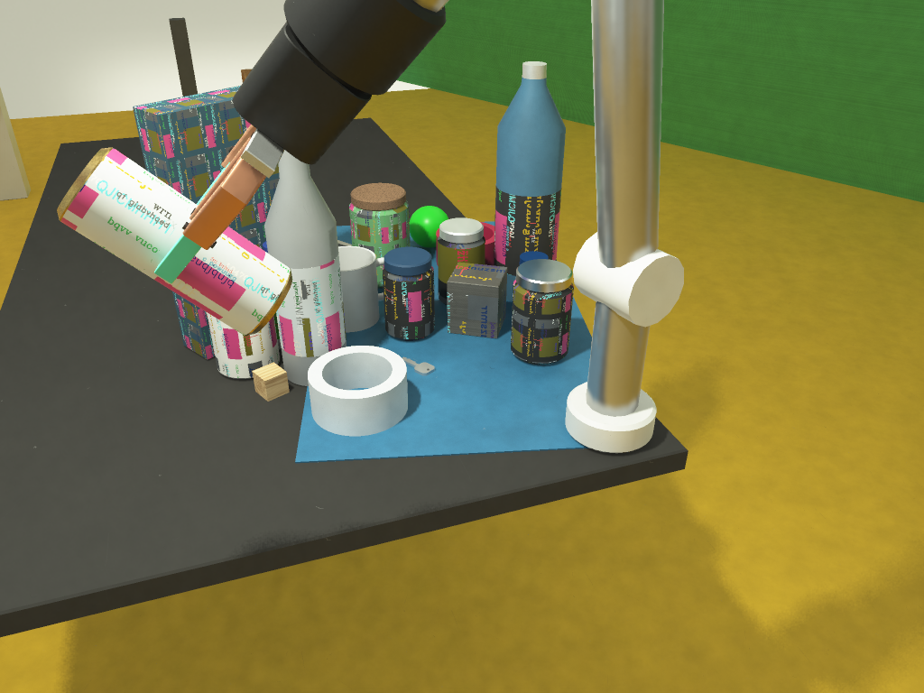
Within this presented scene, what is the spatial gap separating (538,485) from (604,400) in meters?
0.110

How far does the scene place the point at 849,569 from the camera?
5.207 ft

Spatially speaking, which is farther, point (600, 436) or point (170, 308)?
point (170, 308)

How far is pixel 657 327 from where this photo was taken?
2.468 m

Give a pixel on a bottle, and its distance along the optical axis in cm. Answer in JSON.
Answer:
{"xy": [528, 173], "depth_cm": 97.0}

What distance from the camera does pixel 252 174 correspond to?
0.387 metres

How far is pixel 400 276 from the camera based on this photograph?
92.7 cm

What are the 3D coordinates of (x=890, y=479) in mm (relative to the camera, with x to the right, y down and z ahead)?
(1030, 320, 1831)

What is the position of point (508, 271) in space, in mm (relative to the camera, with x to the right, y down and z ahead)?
(64, -104, 1049)

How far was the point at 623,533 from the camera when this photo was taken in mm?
1674

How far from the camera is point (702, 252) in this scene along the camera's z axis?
298.2 cm

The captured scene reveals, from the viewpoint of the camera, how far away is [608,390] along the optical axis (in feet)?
2.501

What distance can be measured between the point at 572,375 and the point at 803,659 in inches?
34.92

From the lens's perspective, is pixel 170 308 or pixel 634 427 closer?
pixel 634 427

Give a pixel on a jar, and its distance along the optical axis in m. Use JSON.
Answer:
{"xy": [541, 311], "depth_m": 0.881}

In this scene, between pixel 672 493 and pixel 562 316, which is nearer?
pixel 562 316

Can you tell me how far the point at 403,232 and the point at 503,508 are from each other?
0.475 metres

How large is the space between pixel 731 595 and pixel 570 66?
3.708 m

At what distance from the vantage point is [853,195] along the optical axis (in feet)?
11.633
